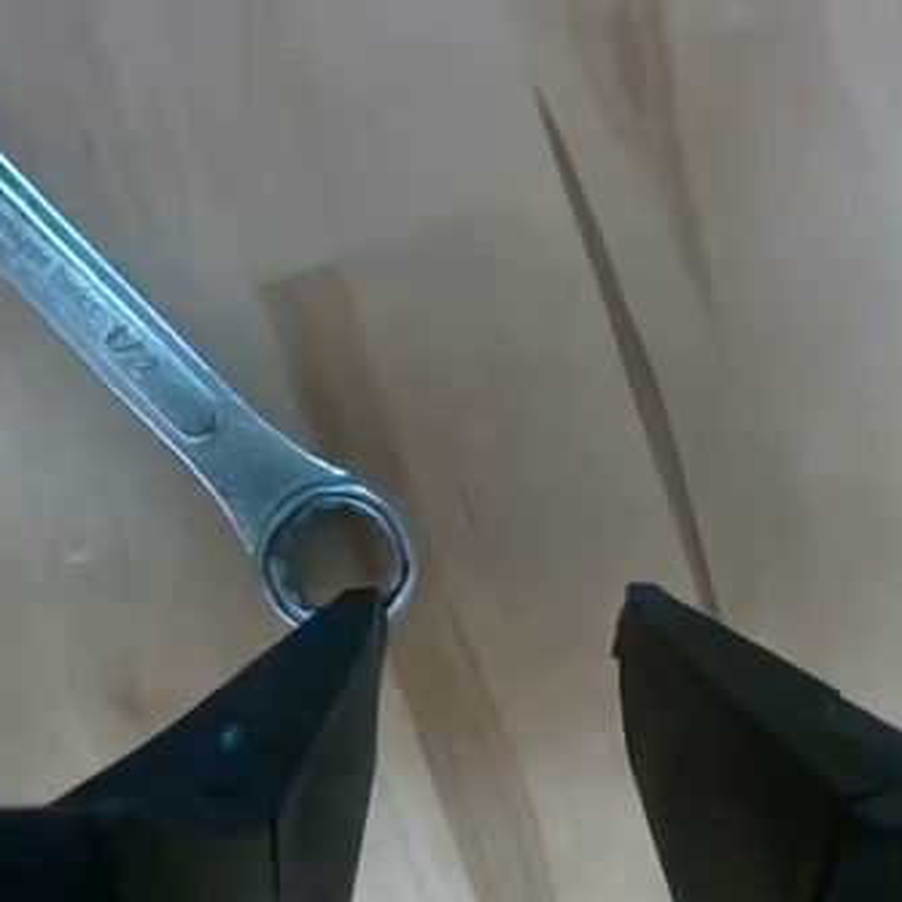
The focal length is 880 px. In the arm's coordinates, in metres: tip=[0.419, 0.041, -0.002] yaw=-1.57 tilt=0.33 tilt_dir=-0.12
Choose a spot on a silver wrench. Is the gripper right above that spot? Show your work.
Silver wrench: at (275, 486)
Going straight down, the gripper lands at: (521, 612)
Error right in the image ≈ -0.033 m
Error up in the image ≈ 0.017 m
Image right, in the arm's axes = (cos(yaw), sin(yaw)) = (cos(-1.57), sin(-1.57)) = (0.001, -1.000)
Image up, in the arm's axes = (-sin(yaw), cos(yaw)) = (1.000, 0.001)
Move = error right · image right + error up · image up = -0.033 · (0.001, -1.000) + 0.017 · (1.000, 0.001) = (0.017, 0.033) m
Goal = tip + move = (0.419, 0.041) + (0.017, 0.033) = (0.436, 0.074) m
Distance to move = √(0.017² + 0.033²) = 0.037 m
Lined up (within 0.02 m)? 0.037 ≥ 0.02, so no
